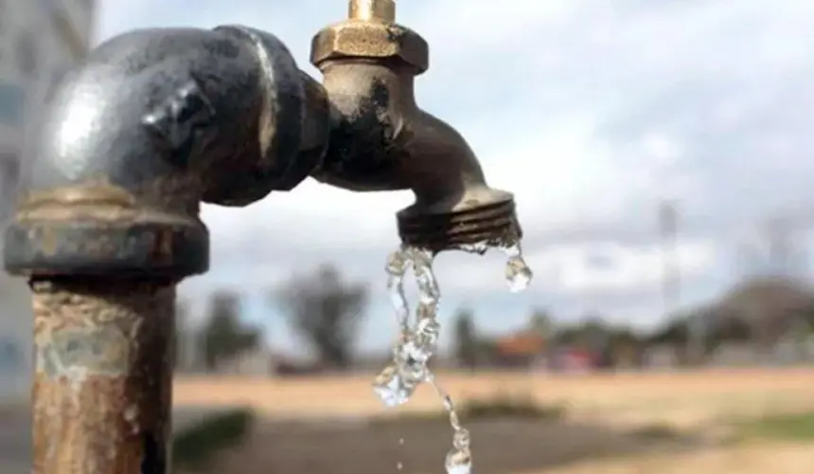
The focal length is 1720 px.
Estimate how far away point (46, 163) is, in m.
0.325
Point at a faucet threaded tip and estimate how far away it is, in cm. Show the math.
Position in the image: (462, 227)
Endpoints: (398, 232), (519, 224)
Apparent span = √((519 − 398)² + (232 − 224)²) = 121 px
Actual span ≈ 2.7 cm
Distance from the camera = focal length × actual span / apparent span = 1720 × 2.7 / 121 = 38.4 cm
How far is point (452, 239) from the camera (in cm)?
38.5
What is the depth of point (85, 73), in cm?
33.2
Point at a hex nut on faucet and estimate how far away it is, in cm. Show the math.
Position in the image: (370, 43)
Endpoints: (312, 40), (429, 47)
Apparent span = √((429 − 312)² + (47 − 40)²) = 117 px
Actual span ≈ 2.5 cm
Distance from the camera = focal length × actual span / apparent span = 1720 × 2.5 / 117 = 36.8 cm
